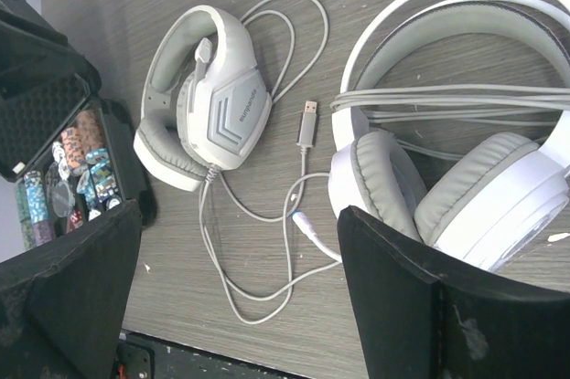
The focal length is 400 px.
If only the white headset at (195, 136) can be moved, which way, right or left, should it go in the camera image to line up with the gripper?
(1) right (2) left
(1) right
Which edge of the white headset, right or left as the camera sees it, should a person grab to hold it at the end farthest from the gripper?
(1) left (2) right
(1) left
